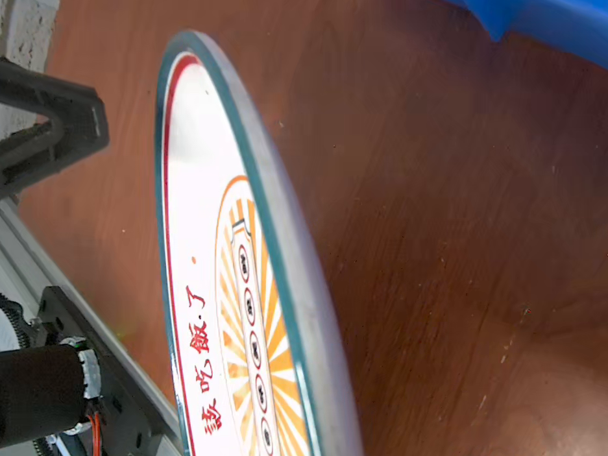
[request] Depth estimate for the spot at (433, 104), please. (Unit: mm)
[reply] roughly 193 mm
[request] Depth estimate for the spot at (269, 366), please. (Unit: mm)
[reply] roughly 154 mm
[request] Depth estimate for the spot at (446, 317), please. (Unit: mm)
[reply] roughly 180 mm
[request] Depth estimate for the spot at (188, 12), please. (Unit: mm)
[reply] roughly 328 mm
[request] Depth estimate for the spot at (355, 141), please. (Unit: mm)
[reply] roughly 220 mm
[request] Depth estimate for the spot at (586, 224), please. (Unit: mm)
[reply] roughly 148 mm
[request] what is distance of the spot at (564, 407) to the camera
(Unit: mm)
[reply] roughly 148 mm
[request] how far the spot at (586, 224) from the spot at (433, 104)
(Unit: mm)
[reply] roughly 81 mm
